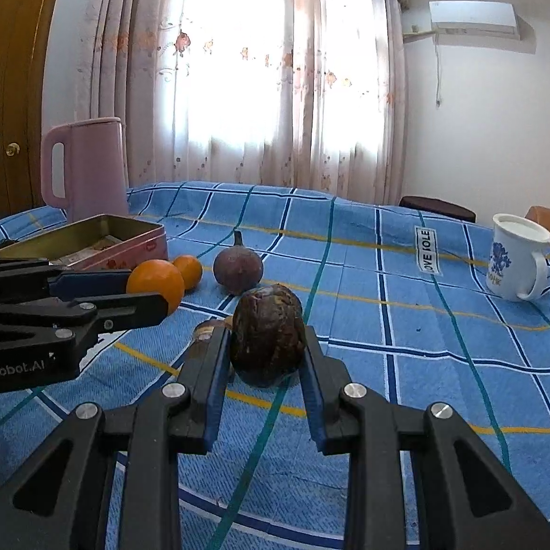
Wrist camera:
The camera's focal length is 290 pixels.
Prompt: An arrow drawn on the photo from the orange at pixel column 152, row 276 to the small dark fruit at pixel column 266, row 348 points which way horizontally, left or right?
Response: right

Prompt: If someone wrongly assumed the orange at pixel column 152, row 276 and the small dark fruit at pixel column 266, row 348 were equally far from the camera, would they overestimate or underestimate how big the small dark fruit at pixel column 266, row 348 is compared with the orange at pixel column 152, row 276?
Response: overestimate

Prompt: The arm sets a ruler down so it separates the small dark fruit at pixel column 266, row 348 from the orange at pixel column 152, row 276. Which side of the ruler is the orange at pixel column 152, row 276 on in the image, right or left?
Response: left

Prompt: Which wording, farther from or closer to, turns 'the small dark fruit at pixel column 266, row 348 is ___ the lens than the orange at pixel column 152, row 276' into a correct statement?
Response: closer to

